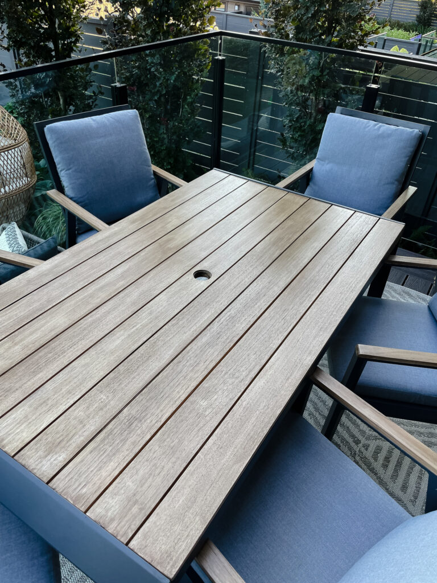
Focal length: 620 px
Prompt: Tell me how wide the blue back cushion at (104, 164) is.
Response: 51 centimeters

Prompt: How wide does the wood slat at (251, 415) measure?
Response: 12 centimeters

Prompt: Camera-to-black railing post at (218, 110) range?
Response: 428 centimeters

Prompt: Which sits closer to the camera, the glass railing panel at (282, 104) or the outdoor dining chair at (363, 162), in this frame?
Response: The outdoor dining chair

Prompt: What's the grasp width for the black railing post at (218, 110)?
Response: 6 centimeters

